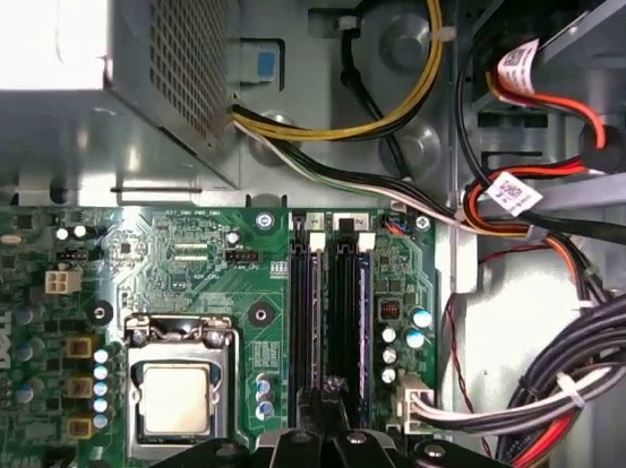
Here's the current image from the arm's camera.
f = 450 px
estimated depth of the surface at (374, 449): 10.5 cm
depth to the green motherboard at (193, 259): 20.6 cm
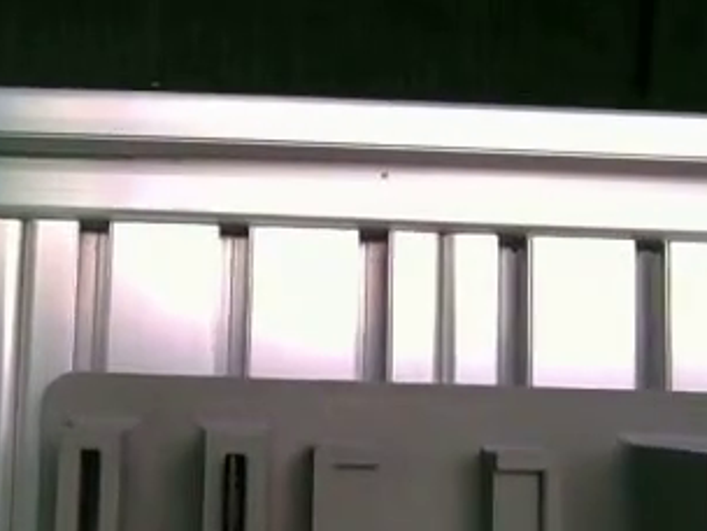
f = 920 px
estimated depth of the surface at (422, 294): 26.8 cm
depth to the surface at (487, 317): 26.9 cm
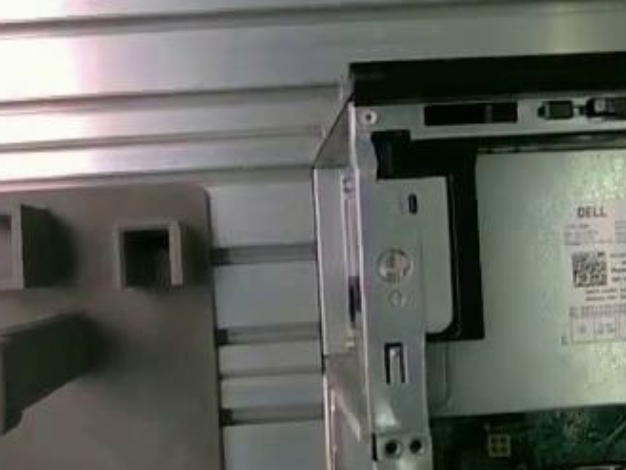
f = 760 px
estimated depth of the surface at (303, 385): 37.4 cm
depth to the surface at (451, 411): 22.0 cm
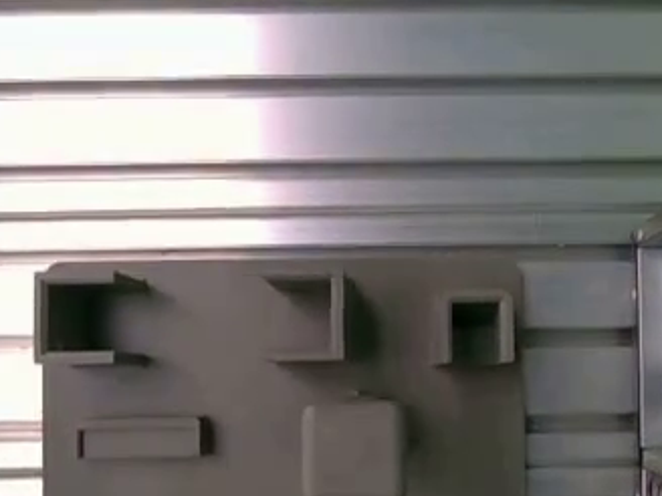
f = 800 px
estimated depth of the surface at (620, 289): 36.0 cm
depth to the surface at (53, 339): 34.2 cm
